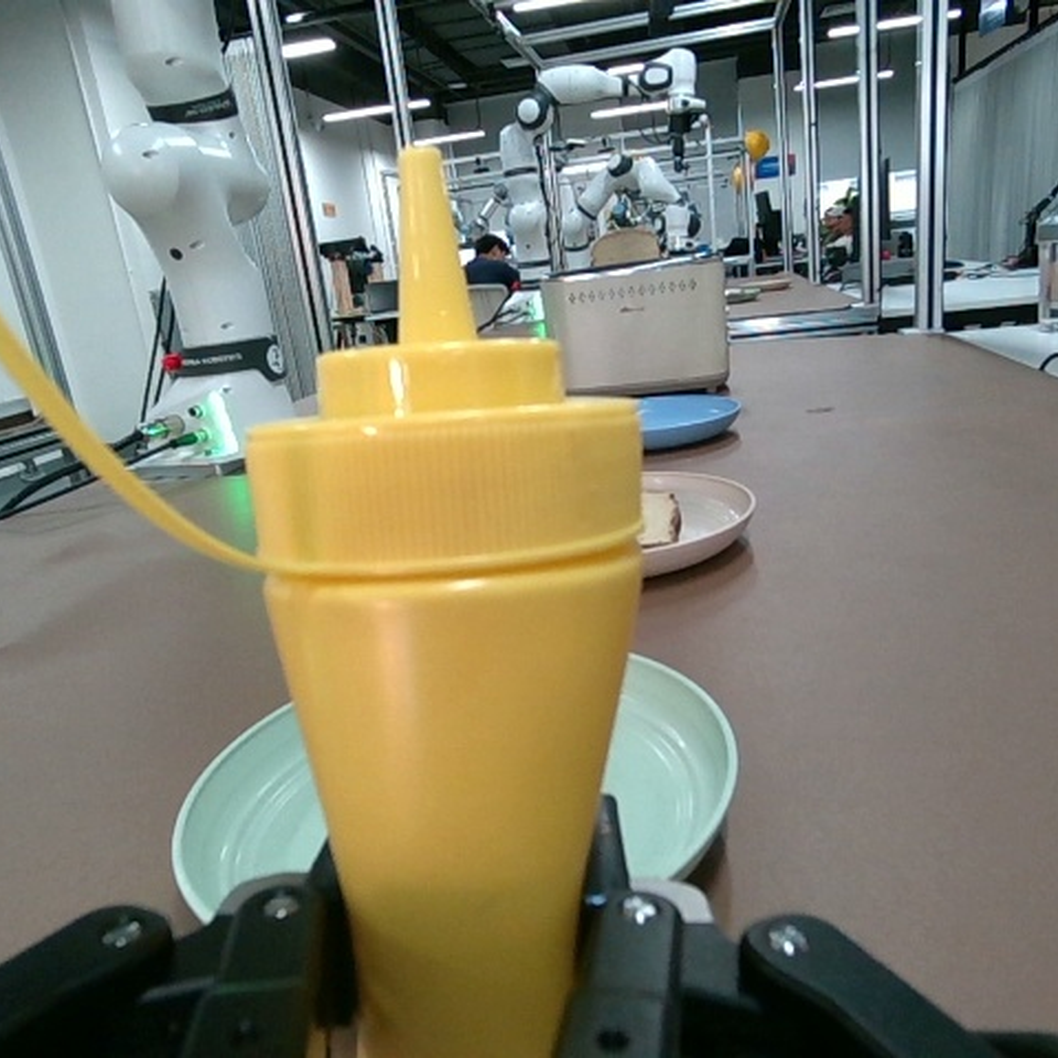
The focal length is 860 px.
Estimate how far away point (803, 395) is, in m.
1.06
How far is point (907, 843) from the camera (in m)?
0.28
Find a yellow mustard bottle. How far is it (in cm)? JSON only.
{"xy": [452, 512], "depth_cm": 8.3}
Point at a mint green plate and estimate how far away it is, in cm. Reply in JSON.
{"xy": [252, 821], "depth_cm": 31.4}
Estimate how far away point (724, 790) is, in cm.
27.3
